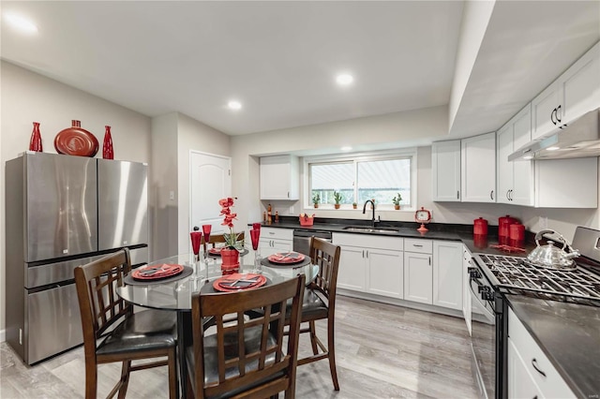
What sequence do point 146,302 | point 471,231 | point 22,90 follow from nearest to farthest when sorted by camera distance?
point 146,302 < point 22,90 < point 471,231

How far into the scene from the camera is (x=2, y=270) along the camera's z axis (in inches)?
94.2

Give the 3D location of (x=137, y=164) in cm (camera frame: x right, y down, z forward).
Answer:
(-176, -38, 277)

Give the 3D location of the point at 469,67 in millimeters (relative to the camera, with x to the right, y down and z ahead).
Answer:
(1026, -798, 1548)

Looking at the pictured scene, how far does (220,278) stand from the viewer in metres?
1.59

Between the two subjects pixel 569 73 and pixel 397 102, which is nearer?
pixel 569 73

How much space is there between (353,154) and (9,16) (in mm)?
3738

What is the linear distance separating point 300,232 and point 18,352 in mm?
3002

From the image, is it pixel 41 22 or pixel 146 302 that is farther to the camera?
pixel 41 22

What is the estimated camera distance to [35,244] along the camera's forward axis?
6.89 feet

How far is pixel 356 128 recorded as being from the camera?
347 cm

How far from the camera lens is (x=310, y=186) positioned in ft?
14.7

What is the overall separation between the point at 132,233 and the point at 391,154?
11.4 ft

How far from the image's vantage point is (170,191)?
3.52m

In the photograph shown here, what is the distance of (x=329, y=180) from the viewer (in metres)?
4.31

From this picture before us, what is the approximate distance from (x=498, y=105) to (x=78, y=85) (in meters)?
4.13

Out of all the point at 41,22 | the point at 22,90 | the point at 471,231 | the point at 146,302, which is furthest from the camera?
the point at 471,231

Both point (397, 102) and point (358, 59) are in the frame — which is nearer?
point (358, 59)

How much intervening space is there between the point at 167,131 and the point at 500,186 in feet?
13.5

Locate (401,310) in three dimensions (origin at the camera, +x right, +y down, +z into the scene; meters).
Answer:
(1.21, 1.32, 3.03)

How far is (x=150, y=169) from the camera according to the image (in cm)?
369

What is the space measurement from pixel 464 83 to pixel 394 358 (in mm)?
2180

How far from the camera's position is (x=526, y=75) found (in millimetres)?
1544
